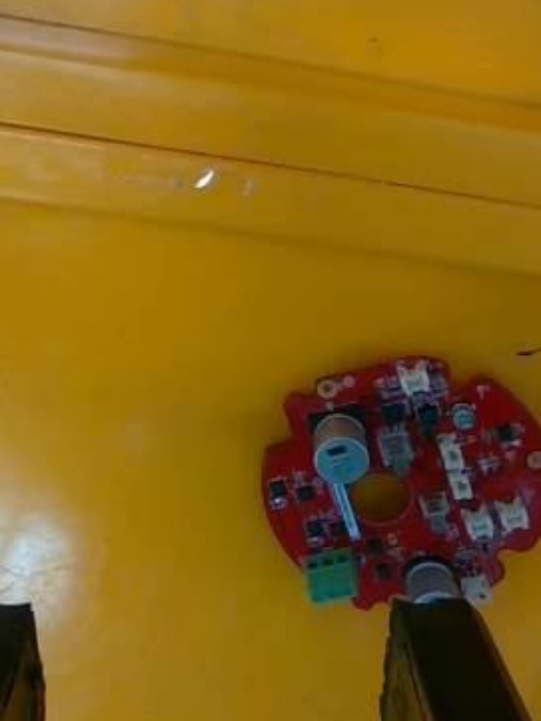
Query: Work out which of the point at (320, 204) and the point at (522, 120) is closer to the camera.
Result: the point at (320, 204)
Query: Compare the point at (510, 516) with the point at (290, 166): which one is closer to the camera?
Result: the point at (290, 166)
Query: Find the distance between the point at (290, 166) and the point at (510, 516). (Unit: m)
Result: 0.150 m
Query: Which one is deeper in the image, the point at (50, 342) or the point at (122, 606)?
Result: the point at (122, 606)
Query: Need depth of the point at (422, 152) from the camera. (Unit: m)
Result: 0.162 m
Query: What's the 3D distance the point at (320, 204) to the point at (422, 152) (m)?
Result: 0.024 m
